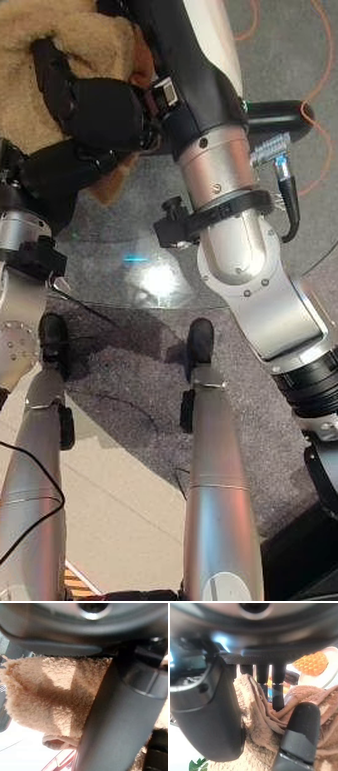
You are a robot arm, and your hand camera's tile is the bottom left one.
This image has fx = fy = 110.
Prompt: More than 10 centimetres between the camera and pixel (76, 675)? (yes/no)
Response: no

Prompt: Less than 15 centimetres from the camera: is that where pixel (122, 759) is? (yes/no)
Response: yes

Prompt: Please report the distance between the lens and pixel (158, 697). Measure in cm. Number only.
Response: 5.2

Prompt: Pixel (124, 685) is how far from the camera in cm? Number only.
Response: 5.3

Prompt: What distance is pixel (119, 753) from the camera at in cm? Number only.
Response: 6.2

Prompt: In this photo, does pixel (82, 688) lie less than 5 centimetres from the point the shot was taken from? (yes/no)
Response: no

